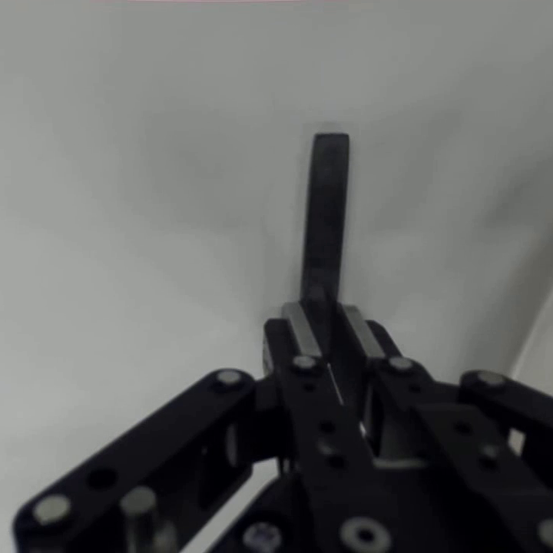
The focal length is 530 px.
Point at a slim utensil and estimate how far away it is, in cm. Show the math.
Pixel: (325, 215)
Endpoints: (318, 305), (331, 133)
Span in the image = √((331 - 318)² + (305 - 133)²) = 172 px
Physical span ≈ 5.3 cm
Depth = focal length × physical span / span in the image = 530 × 5.3 / 172 = 16.3 cm
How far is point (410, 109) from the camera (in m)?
0.149
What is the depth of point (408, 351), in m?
0.174
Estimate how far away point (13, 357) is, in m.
0.176
